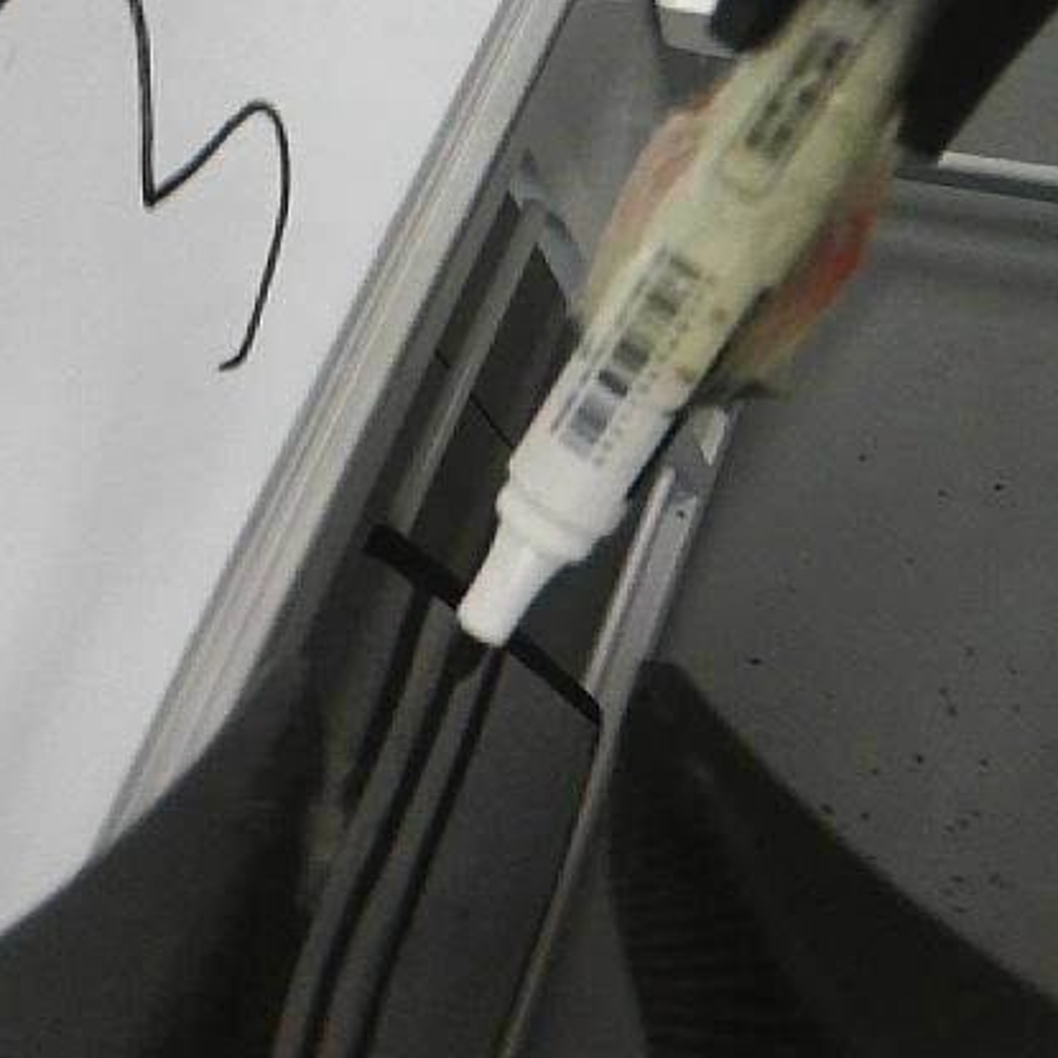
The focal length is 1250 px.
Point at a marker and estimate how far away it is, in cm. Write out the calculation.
Position in the image: (743, 210)
Endpoints: (628, 180), (837, 285)
Size in the image = sqrt((837 - 628)^2 + (285 - 180)^2) = 234 px
True size ≈ 2.6 cm
Depth = focal length * true size / size in the image = 1250 * 2.6 / 234 = 13.9 cm
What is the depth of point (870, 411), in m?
1.162
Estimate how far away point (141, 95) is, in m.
0.304
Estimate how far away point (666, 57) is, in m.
0.550
